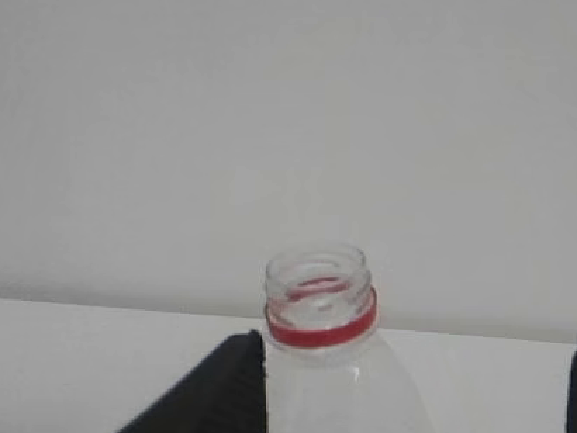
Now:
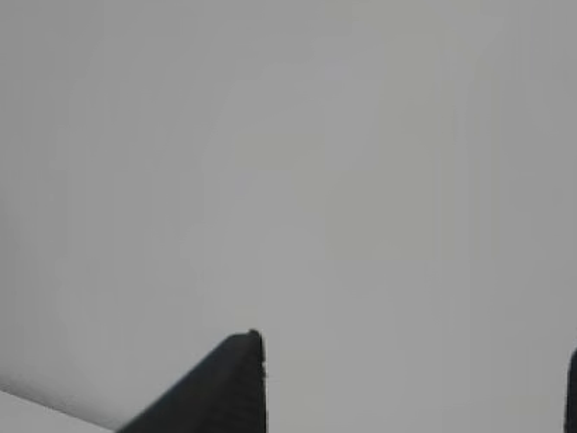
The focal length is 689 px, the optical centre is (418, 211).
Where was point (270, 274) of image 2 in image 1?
[92, 35]
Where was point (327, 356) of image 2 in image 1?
[191, 129]
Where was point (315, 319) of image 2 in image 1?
[165, 83]
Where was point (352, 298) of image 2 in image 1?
[203, 41]
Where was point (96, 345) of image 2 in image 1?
out of view
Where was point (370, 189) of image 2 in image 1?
out of view
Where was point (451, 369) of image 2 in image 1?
[343, 105]
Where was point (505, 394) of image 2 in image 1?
[414, 121]
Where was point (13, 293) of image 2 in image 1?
out of view
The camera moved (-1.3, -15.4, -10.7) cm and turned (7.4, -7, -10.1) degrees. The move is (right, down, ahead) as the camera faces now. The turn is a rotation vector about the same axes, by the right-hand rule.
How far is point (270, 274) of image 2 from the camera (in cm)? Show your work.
Same point in image 1: (92, 35)
Lens distortion: small
Corrected for the turn = (92, 35) rotated by (-7.4, 7, 10.1) degrees = (222, 90)
Disparity in y = 90 - 274 = -184 px
Pixels from centre = 90 - 211 = -121 px
Depth = (focal length * move down - pixels from centre * move ahead) / disparity = (689 * (-15.4) - (-121) * (-10.7)) / (-184) = (-10610.6 - 1294.7) / (-184) = -11905.3 / (-184) = 64.7 cm
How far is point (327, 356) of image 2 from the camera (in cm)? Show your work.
Same point in image 1: (191, 129)
Lens distortion: small
Corrected for the turn = (191, 129) rotated by (-7.4, 7, 10.1) degrees = (292, 189)
Disparity in y = 189 - 356 = -167 px
Pixels from centre = 189 - 211 = -22 px
Depth = (focal length * move down - pixels from centre * move ahead) / disparity = (689 * (-15.4) - (-22) * (-10.7)) / (-167) = (-10610.6 - 235.4) / (-167) = -10846 / (-167) = 64.9 cm
